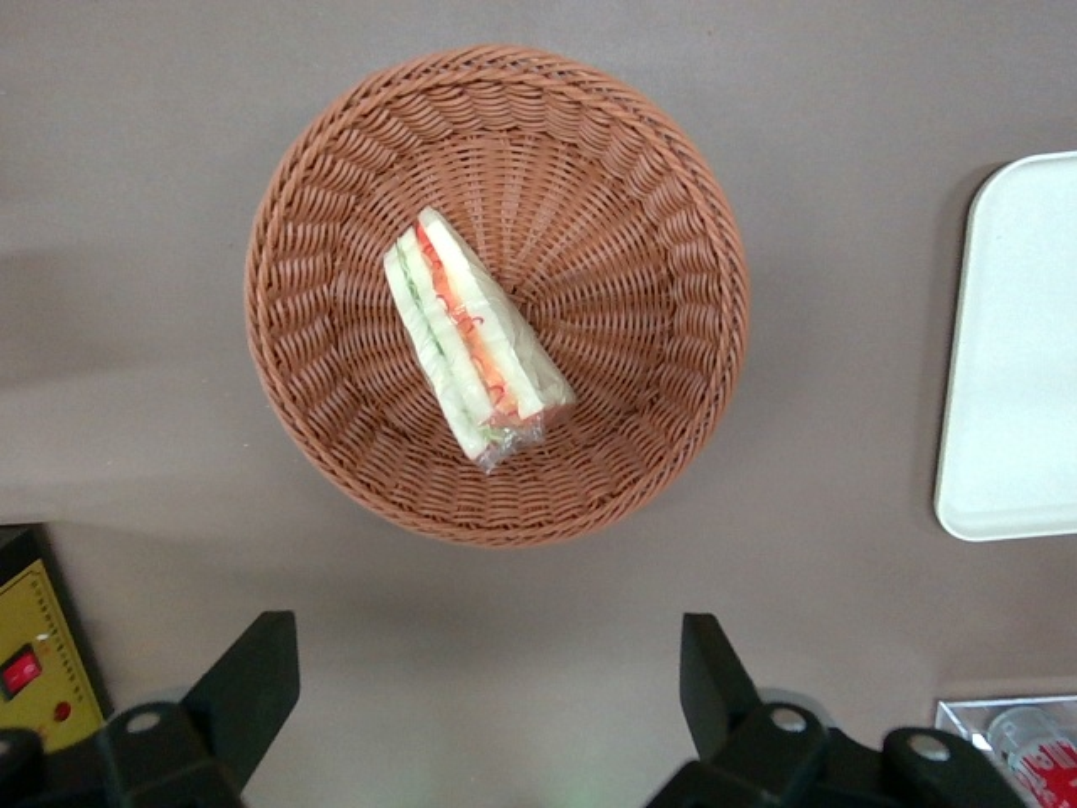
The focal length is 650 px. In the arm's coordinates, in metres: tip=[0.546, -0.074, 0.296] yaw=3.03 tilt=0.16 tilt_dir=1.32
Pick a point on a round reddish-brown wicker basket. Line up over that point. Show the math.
Round reddish-brown wicker basket: pixel (673, 388)
Spot straight below the gripper: (523, 411)
Gap right in the picture: about 0.091 m
Gap up in the picture: about -0.017 m (as if seen from straight overhead; perspective puts the point's pixel above the landing spot)
Picture right, in the arm's axes = (cos(yaw), sin(yaw)) = (cos(3.03), sin(3.03)) = (-0.994, 0.111)
Picture up, in the arm's axes = (-sin(yaw), cos(yaw)) = (-0.111, -0.994)
Move = gap right * picture right + gap up * picture up = 0.091 * (-0.994, 0.111) + (-0.017) * (-0.111, -0.994) = (-0.089, 0.027) m
Goal = tip + move = (0.546, -0.074) + (-0.089, 0.027) = (0.457, -0.047) m
Distance to move = sqrt((-0.089)^2 + 0.027^2) = 0.093 m
Lined up before moving (within 0.02 m)? 0.093 >= 0.02, so no
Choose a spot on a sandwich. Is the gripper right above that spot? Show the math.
Sandwich: pixel (472, 335)
Spot straight below the gripper: (523, 411)
Gap right in the picture: about -0.028 m
Gap up in the picture: about 0.031 m
Picture right, in the arm's axes = (cos(yaw), sin(yaw)) = (cos(3.03), sin(3.03)) = (-0.994, 0.111)
Picture up, in the arm's axes = (-sin(yaw), cos(yaw)) = (-0.111, -0.994)
Move = gap right * picture right + gap up * picture up = -0.028 * (-0.994, 0.111) + 0.031 * (-0.111, -0.994) = (0.024, -0.034) m
Goal = tip + move = (0.546, -0.074) + (0.024, -0.034) = (0.570, -0.108) m
Distance to move = sqrt(0.024^2 + (-0.034)^2) = 0.042 m
Lined up (within 0.02 m)? 0.042 >= 0.02, so no
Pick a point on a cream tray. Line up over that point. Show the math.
Cream tray: pixel (1018, 354)
Spot straight below the gripper: (523, 411)
Gap right in the picture: about 0.328 m
Gap up in the picture: about -0.001 m
Picture right, in the arm's axes = (cos(yaw), sin(yaw)) = (cos(3.03), sin(3.03)) = (-0.994, 0.111)
Picture up, in the arm's axes = (-sin(yaw), cos(yaw)) = (-0.111, -0.994)
Move = gap right * picture right + gap up * picture up = 0.328 * (-0.994, 0.111) + (-0.001) * (-0.111, -0.994) = (-0.326, 0.037) m
Goal = tip + move = (0.546, -0.074) + (-0.326, 0.037) = (0.220, -0.037) m
Distance to move = sqrt((-0.326)^2 + 0.037^2) = 0.328 m
Lined up before moving (within 0.02 m)? 0.328 >= 0.02, so no
